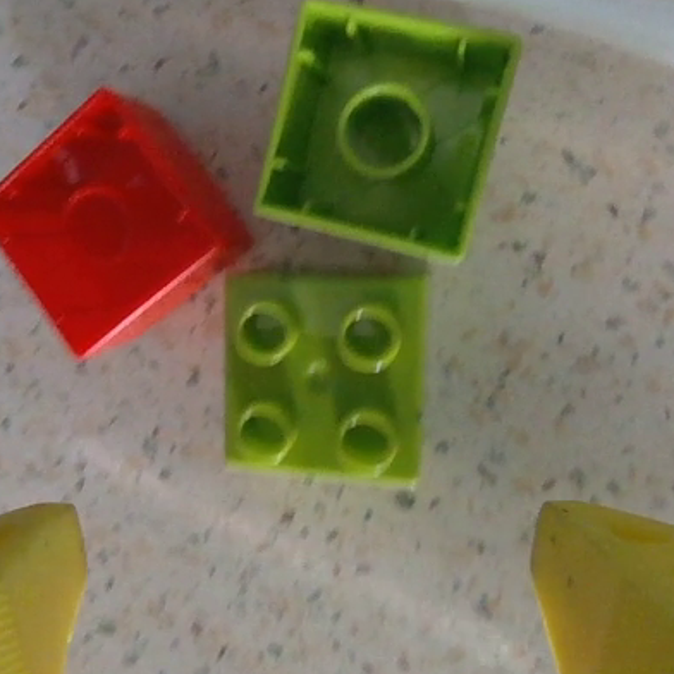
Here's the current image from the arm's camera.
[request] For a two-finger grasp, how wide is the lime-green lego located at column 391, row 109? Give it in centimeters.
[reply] 3.1 cm
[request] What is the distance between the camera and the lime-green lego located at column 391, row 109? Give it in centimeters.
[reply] 9.9 cm
